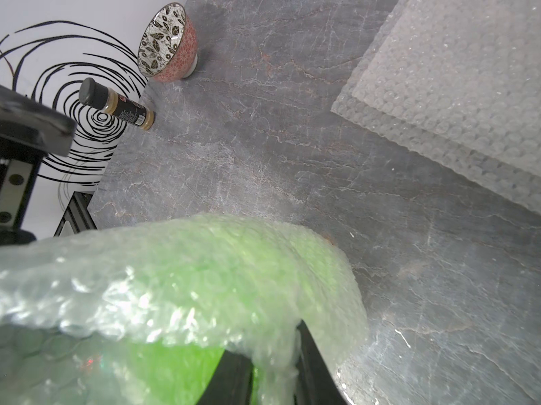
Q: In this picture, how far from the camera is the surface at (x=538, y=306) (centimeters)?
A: 16.2
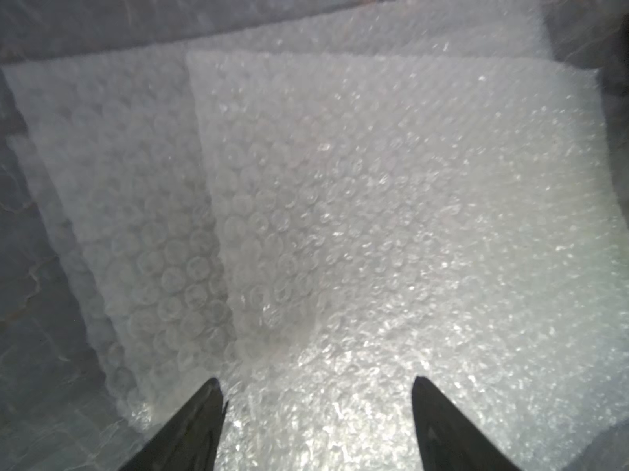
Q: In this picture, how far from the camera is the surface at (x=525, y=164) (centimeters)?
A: 18.2
